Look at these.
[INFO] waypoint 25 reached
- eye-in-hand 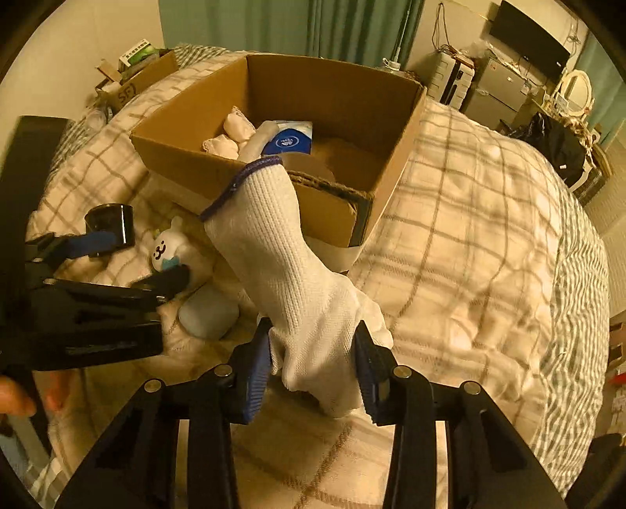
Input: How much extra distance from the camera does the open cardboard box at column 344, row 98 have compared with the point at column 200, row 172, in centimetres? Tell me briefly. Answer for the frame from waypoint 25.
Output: About 8.5 cm further away.
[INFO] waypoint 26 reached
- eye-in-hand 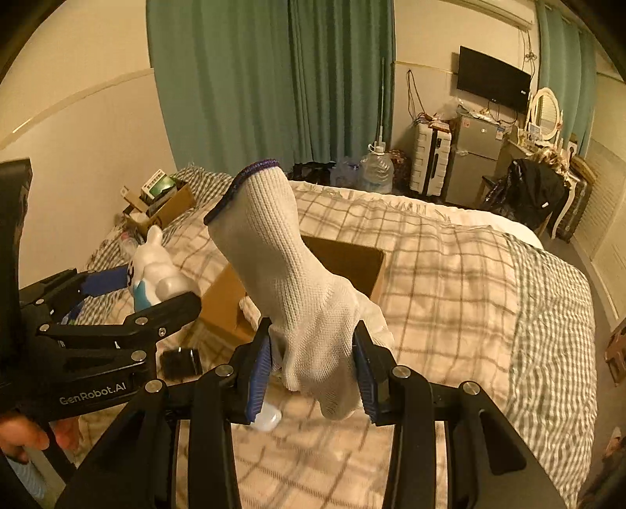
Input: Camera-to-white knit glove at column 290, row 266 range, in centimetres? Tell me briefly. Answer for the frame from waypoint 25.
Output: It's roughly 9.5 cm from the lens.
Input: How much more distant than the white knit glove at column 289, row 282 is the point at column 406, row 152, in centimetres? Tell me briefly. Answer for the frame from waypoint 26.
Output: 185.1 cm, approximately.
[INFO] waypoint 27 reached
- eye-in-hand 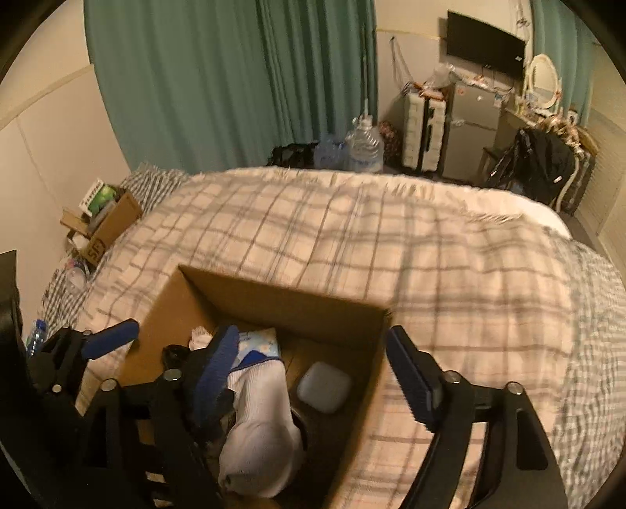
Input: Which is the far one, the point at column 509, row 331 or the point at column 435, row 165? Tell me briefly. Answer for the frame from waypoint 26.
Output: My answer is the point at column 435, row 165.
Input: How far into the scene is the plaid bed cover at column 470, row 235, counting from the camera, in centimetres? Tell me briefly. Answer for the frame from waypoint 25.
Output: The depth is 22.4 cm.
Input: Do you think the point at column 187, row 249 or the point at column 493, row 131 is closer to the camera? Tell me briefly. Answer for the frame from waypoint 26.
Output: Should be the point at column 187, row 249.
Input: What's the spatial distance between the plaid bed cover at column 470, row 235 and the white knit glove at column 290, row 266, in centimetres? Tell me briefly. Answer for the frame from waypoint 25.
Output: About 22.5 cm.
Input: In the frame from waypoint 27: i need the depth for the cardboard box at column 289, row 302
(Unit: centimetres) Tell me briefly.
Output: It's 21.4 cm away.
